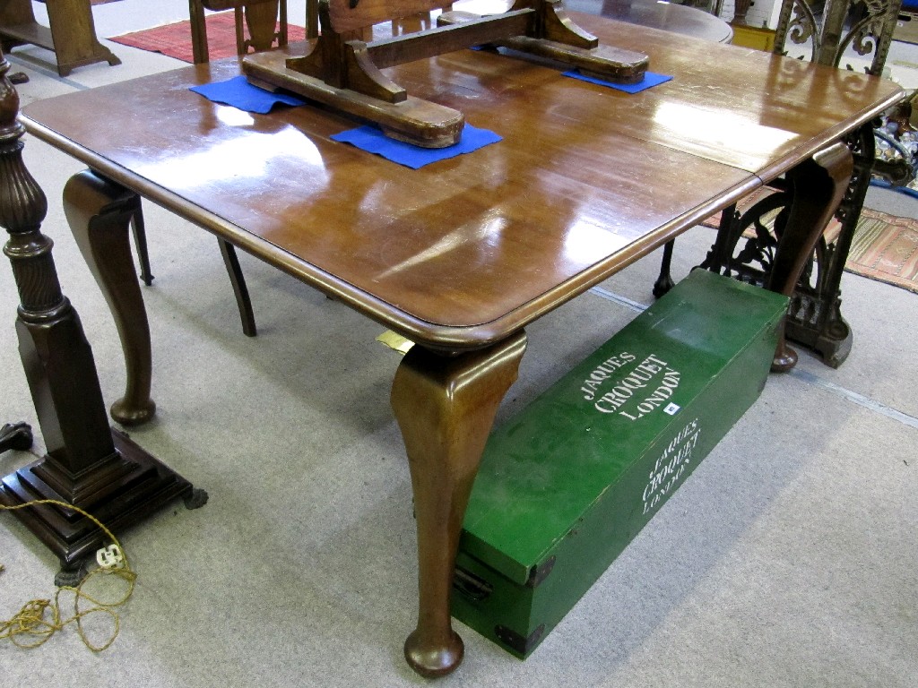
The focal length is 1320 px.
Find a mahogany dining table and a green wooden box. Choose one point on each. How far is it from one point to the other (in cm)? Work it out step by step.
Mahogany dining table: at (458, 219), depth ≈ 244.4 cm
Green wooden box: at (606, 454), depth ≈ 278.1 cm
Difference in the image plane ≈ 55.8 cm
Depth difference = 278.1 - 244.4 = 33.7 cm
Straight-line distance = √(difference in the image plane² + depth difference²) = √(55.8² + 33.7²) = 65.2 cm
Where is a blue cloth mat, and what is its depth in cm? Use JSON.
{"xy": [411, 151], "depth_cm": 267.6}
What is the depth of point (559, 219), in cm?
245.6
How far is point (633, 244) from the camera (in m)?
2.38
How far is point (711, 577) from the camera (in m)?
2.93
